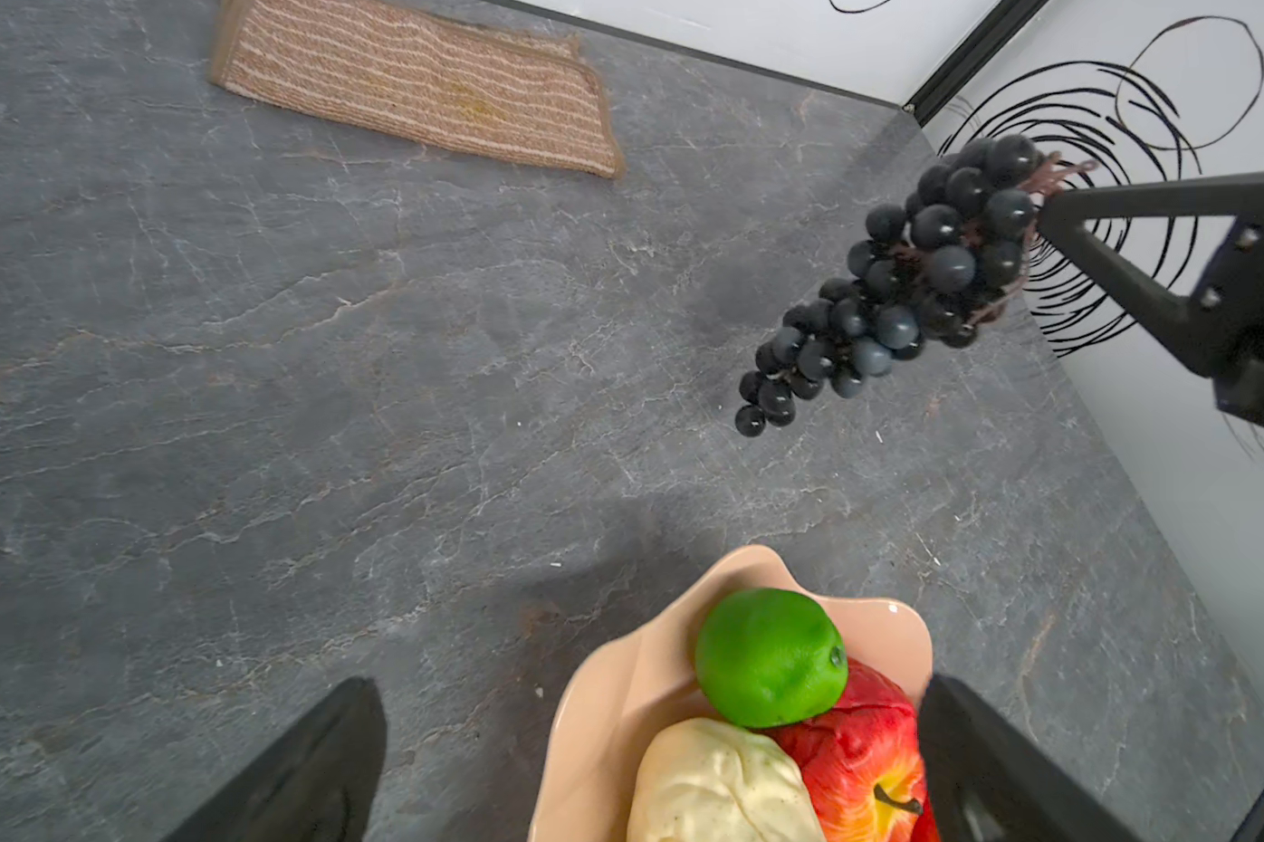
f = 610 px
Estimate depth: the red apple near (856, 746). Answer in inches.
about 9.4 in

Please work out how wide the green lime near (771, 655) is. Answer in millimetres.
about 60 mm

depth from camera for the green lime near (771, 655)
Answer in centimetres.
about 23.1 cm

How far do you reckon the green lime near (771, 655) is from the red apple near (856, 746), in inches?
about 2.0 in

